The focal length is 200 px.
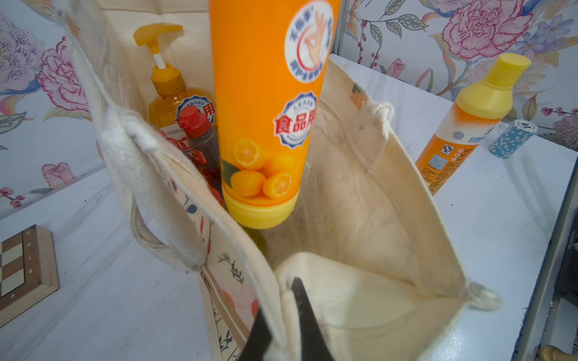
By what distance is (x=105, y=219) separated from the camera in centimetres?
38.7

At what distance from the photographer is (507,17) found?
0.459 m

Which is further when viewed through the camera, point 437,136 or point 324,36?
point 437,136

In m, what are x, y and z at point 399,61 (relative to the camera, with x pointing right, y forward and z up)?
(0.374, 0.671, 0.355)

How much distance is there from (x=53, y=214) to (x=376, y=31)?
96.6 cm

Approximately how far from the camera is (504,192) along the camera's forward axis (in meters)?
0.391

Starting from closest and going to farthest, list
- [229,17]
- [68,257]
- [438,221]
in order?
[229,17]
[438,221]
[68,257]

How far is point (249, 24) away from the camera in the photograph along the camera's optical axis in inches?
2.85

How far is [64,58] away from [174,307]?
0.456 meters

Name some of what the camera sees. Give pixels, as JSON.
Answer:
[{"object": "shopping bag", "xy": [360, 203]}]

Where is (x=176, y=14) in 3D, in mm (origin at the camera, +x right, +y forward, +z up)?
(-126, 232, 174)

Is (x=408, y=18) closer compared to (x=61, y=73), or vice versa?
(x=61, y=73)

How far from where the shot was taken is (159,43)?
0.765ft

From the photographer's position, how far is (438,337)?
0.300 feet

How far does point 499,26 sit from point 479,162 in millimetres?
315

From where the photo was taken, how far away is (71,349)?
0.272m

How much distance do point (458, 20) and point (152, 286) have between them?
869 mm

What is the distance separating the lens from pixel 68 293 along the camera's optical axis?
1.028 feet
